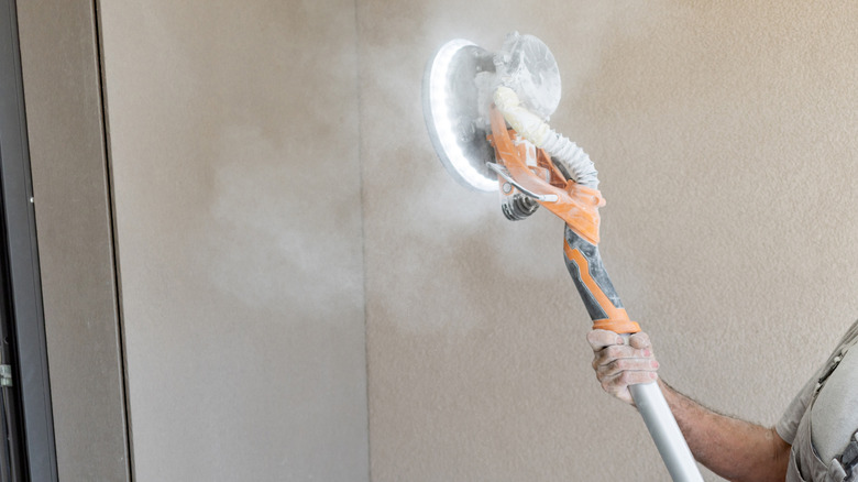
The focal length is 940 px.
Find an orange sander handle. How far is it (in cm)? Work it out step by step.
Position in the image: (576, 225)
Opposite edges: (493, 106), (629, 332)
Apparent span = sqrt((629 - 493)**2 + (332 - 106)**2) = 264 px
Actual span ~ 38.5 cm
Distance from the camera = focal length * actual span / apparent span = 940 * 38.5 / 264 = 137.1 cm
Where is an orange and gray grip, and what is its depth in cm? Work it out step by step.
Position in the image: (595, 285)
Opposite edges: (567, 226), (620, 332)
Apparent span = sqrt((620 - 567)**2 + (332 - 226)**2) = 119 px
Actual span ~ 17.4 cm
Distance from the camera = focal length * actual span / apparent span = 940 * 17.4 / 119 = 137.4 cm
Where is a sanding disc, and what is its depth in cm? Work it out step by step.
Position in the image: (459, 112)
Opposite edges: (450, 41), (470, 187)
Apparent span = sqrt((470 - 450)**2 + (187 - 41)**2) = 147 px
Actual span ~ 22.6 cm
Distance from the camera = focal length * actual span / apparent span = 940 * 22.6 / 147 = 144.5 cm
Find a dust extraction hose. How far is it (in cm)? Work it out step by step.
Position in the image: (547, 138)
Opposite edges: (495, 92), (597, 183)
Apparent span = sqrt((597 - 495)**2 + (183 - 92)**2) = 137 px
Actual span ~ 19.8 cm
Distance from the camera = focal length * actual span / apparent span = 940 * 19.8 / 137 = 135.9 cm
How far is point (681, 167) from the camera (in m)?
1.89
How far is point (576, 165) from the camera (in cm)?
137.6
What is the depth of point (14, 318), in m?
1.63
